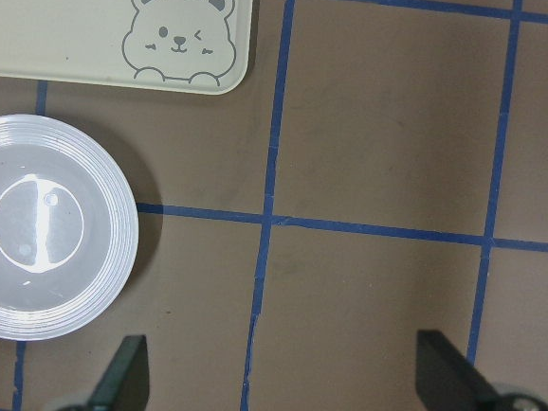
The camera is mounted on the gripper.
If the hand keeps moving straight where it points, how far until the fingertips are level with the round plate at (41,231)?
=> 0.296 metres
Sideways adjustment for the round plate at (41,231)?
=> left by 0.226 metres
